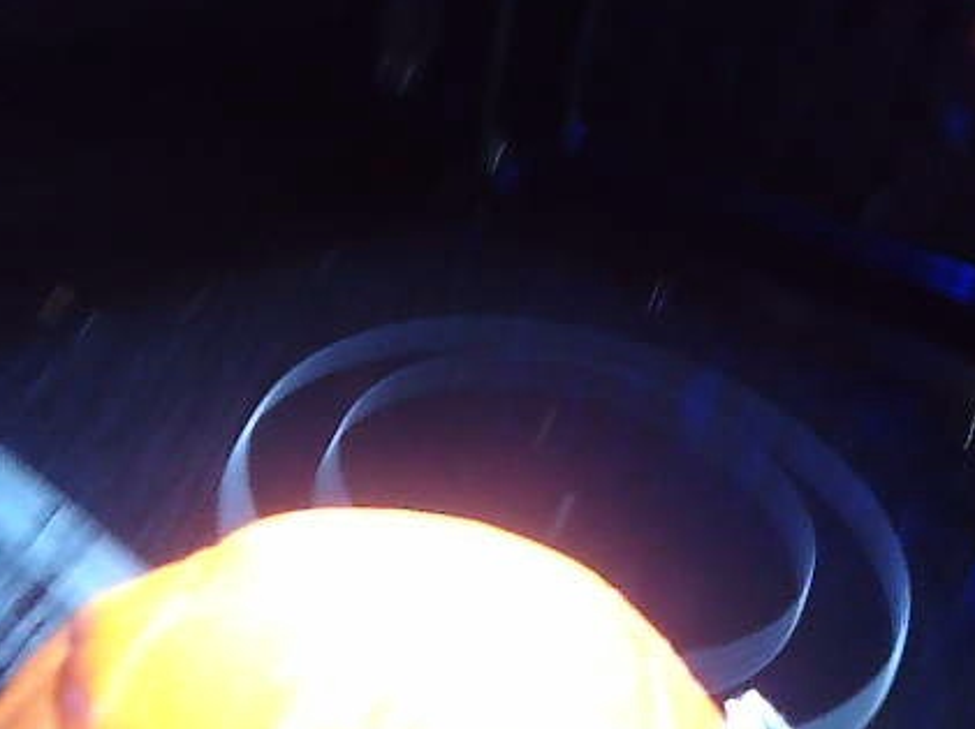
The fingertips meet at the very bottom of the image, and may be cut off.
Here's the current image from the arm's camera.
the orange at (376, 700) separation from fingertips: 2.6 centimeters.
